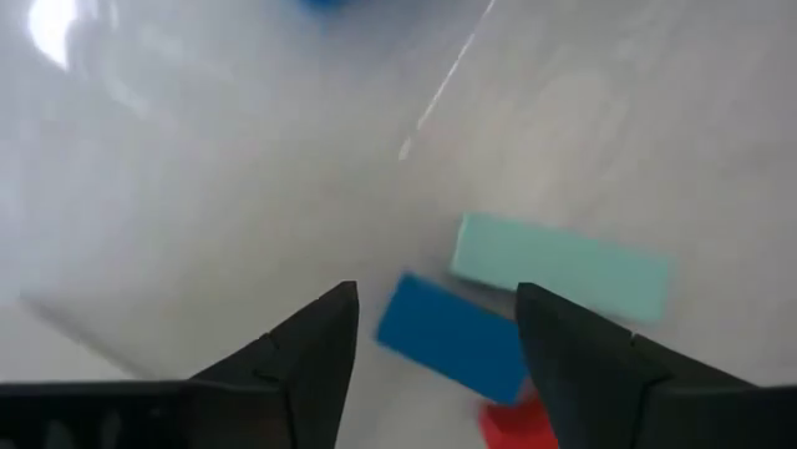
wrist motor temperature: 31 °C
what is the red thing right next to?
the red thing is right next to a blue block.
With a tolerance of 1 inch, is the gripper pointed at the mint block at (562, 265)?
no
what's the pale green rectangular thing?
a mint-colored block
How much approach distance remains between the fingertips and the mint block at (562, 265)?
3 inches
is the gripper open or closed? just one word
open
Robot hand: nearer to the blue block at (451, 337) or to the red block at (523, 423)?
the blue block
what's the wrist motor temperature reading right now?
the wrist motor is reading 31 °c.
